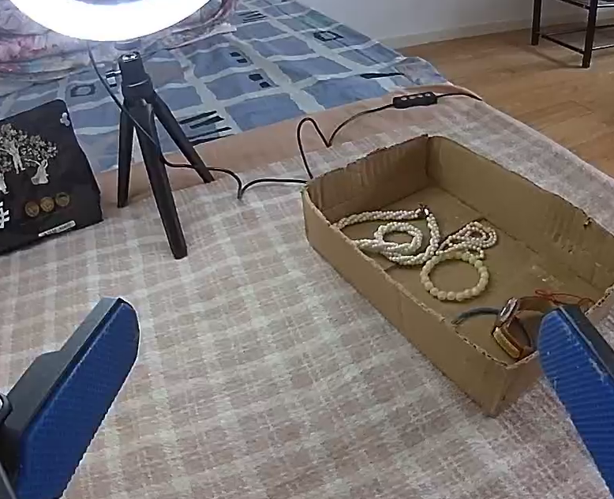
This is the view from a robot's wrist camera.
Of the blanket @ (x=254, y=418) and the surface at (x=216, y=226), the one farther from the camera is the surface at (x=216, y=226).
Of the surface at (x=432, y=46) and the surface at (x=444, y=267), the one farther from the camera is the surface at (x=432, y=46).
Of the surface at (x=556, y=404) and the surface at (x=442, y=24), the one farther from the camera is the surface at (x=442, y=24).
